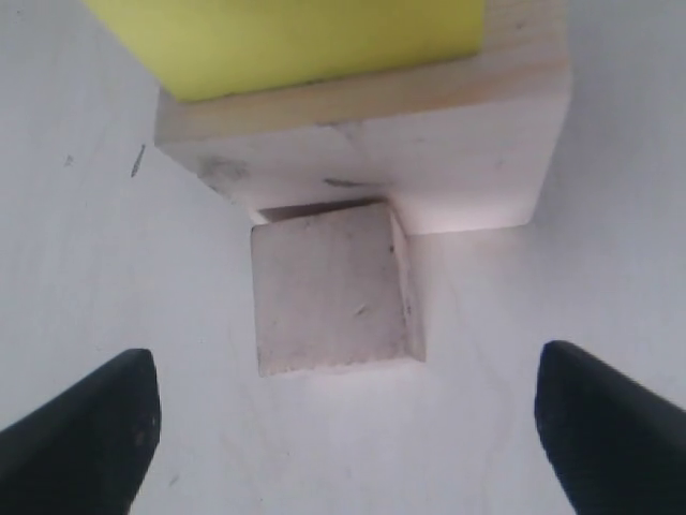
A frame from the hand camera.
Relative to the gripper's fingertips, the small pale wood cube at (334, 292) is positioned 0 centimeters to the left, 1 centimeter up and 2 centimeters forward.
